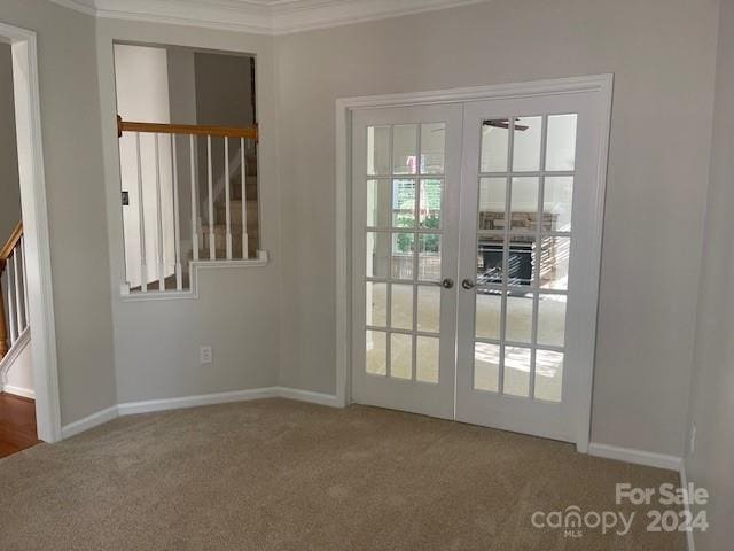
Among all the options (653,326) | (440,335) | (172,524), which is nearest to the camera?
(172,524)

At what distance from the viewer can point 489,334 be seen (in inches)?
135

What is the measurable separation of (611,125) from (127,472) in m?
3.05

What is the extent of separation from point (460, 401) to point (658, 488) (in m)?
1.17

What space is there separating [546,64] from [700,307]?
1.46m

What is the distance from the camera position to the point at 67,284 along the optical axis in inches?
130

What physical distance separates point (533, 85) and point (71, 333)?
2.98 m

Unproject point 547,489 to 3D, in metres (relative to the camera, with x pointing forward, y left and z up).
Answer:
(2.78, -0.88, -1.04)

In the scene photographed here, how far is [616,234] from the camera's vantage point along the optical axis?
2979 mm

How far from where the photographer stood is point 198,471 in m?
2.95

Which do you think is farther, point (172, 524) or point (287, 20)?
point (287, 20)

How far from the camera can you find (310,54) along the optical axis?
3.68 meters

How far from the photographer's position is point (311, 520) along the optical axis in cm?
251

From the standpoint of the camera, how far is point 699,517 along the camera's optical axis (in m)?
2.15

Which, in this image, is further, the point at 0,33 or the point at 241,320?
the point at 241,320

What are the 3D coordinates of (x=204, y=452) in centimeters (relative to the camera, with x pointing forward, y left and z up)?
(317, 90, -98)

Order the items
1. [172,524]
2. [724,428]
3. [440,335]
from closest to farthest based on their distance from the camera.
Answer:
[724,428]
[172,524]
[440,335]

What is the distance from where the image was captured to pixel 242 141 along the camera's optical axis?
3844mm

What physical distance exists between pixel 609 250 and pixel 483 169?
32.8 inches

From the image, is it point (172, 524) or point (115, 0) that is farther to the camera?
point (115, 0)

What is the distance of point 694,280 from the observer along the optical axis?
111 inches

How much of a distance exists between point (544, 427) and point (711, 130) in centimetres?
180

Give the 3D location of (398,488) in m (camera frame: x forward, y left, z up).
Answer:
(2.78, -0.15, -1.03)
